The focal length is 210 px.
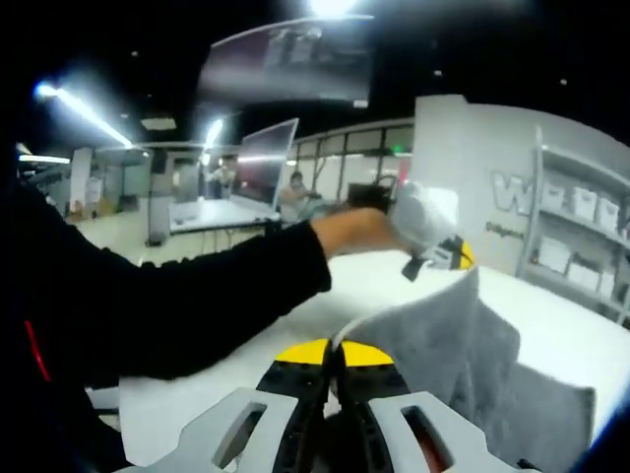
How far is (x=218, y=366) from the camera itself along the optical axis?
19.3cm

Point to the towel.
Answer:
[443,345]

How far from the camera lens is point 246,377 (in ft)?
0.619

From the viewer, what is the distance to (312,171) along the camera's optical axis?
5344 mm

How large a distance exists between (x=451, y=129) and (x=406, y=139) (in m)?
1.329

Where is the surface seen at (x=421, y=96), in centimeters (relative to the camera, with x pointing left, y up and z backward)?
(-135.7, 218.2, -223.5)

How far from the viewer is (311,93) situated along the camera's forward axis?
426 mm

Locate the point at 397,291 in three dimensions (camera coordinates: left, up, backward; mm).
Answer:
(-164, -107, -471)

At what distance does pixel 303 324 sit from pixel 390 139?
13.345 ft

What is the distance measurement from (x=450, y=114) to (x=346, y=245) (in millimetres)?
2901

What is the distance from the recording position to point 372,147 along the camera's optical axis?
3.870 metres

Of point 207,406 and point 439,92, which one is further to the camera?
point 439,92

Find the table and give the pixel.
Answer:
(551, 335)

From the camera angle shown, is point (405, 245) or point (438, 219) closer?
point (438, 219)

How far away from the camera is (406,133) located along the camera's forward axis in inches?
128.12

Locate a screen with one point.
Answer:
(264, 158)

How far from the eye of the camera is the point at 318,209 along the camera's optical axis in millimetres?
2366

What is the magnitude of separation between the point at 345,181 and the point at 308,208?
239.4cm

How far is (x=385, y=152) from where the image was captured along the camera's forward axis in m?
3.660

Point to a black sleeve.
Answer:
(148,296)

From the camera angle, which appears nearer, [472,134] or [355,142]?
[472,134]
